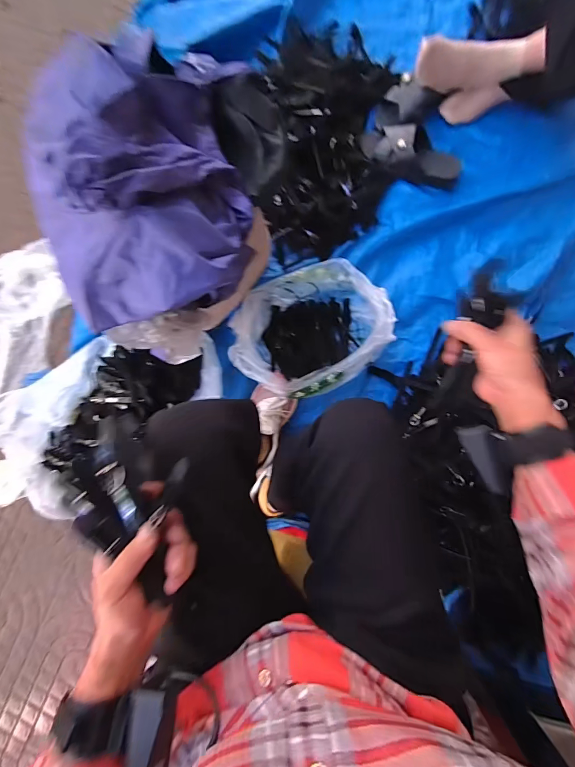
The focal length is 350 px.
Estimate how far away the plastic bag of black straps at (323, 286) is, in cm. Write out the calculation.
Edges: (229, 326), (395, 326)
Actual span ≈ 34.8 cm
Span in the image = 395 − 229 = 166 px
Depth = focal length × actual span ÷ span in the image = 350 × 34.8 ÷ 166 = 73.4 cm
